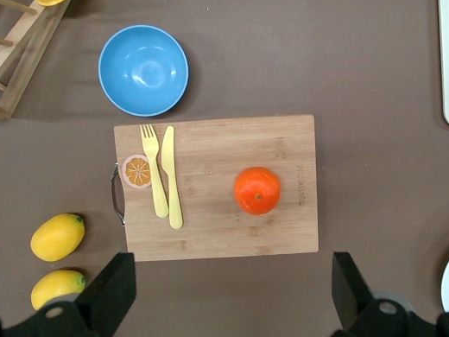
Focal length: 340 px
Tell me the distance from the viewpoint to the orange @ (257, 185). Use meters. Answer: ~0.504 meters.
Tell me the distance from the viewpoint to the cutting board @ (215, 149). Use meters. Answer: ~0.553 meters.
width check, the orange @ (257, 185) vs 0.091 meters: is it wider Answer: No.
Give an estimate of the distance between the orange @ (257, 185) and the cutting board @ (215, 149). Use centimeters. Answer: ~9.9 centimeters.
